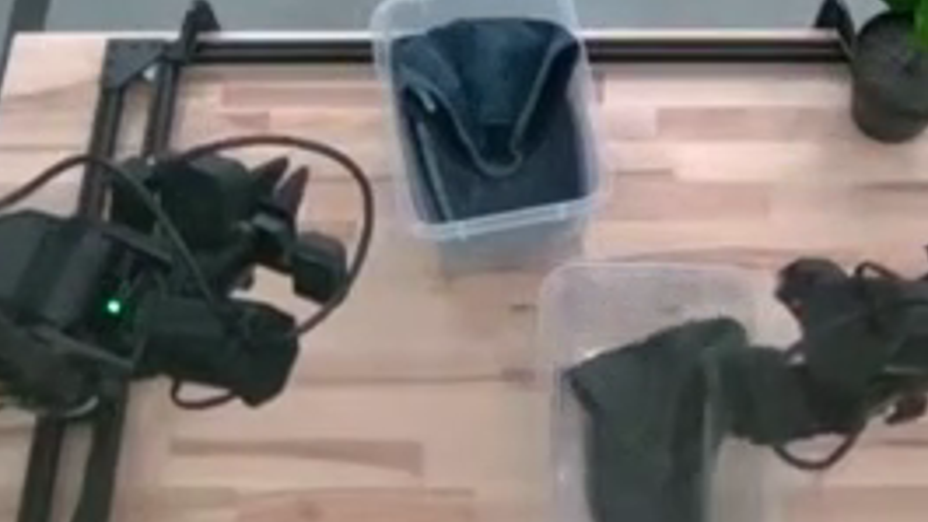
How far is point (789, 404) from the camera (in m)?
0.707
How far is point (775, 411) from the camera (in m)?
0.695
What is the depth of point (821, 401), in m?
0.743
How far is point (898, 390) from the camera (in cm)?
70.6
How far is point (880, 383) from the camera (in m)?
0.712
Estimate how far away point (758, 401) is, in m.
0.699
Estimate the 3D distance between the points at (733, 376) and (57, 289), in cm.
41.2
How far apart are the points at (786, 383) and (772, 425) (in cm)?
3.3
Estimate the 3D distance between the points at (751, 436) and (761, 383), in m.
0.034
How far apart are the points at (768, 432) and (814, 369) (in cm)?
7.3
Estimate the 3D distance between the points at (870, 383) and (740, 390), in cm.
8.5
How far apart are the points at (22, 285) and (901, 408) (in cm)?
57.8
